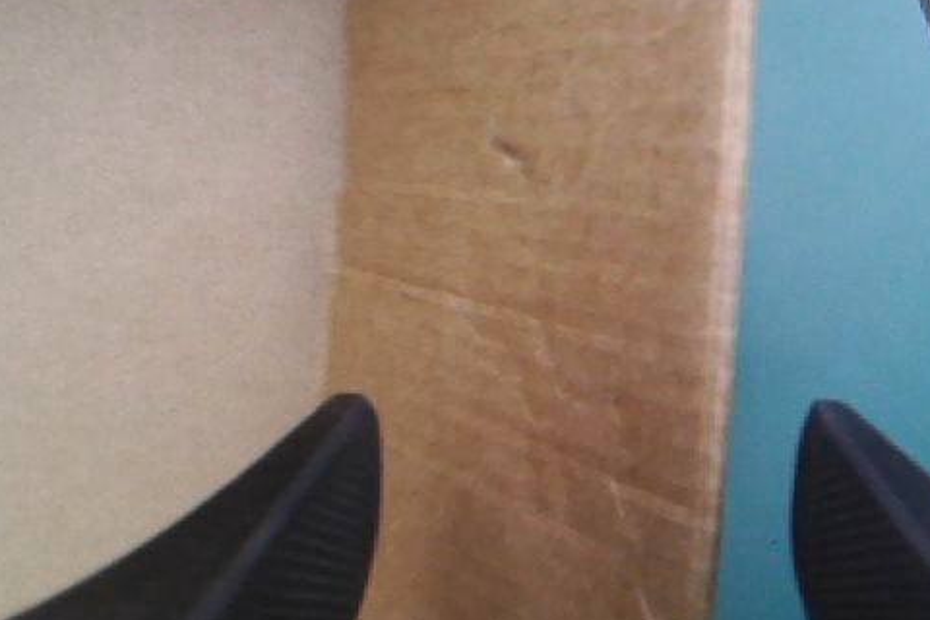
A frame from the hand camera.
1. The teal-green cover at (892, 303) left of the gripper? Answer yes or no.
No
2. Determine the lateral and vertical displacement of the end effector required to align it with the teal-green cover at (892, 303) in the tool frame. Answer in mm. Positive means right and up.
70, -23
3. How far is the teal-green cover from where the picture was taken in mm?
220
